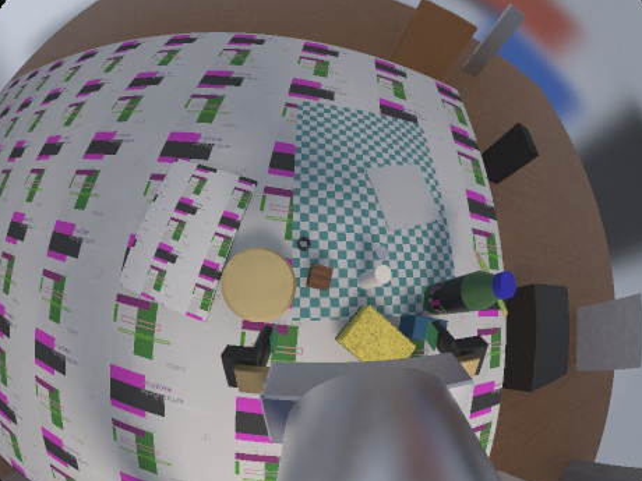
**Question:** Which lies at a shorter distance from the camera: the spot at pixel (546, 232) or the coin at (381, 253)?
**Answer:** Pretty sure it's the coin at (381, 253).

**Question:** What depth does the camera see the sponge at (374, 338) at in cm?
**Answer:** 27.6 cm, roughly.

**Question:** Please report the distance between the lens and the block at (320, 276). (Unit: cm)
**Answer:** 28.9 cm.

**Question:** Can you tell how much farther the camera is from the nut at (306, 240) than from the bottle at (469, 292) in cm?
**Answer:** by 7.6 cm

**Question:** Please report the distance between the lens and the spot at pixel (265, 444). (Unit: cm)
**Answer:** I'd say 23.3 cm.

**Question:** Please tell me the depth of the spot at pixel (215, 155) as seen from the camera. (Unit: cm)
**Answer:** Roughly 33.8 cm from the viewpoint.

